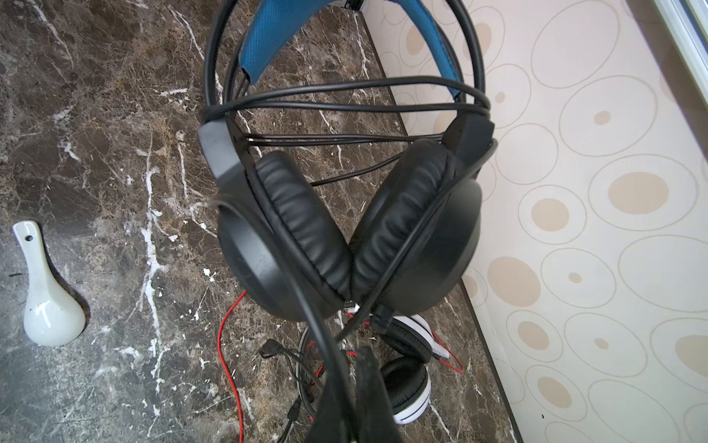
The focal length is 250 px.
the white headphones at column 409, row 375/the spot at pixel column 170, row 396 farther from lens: white headphones at column 409, row 375
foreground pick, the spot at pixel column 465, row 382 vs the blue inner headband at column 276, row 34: blue inner headband at column 276, row 34
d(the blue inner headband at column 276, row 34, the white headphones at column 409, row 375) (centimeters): 42.0
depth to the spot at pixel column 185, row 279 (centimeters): 34.3
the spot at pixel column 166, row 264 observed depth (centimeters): 33.8
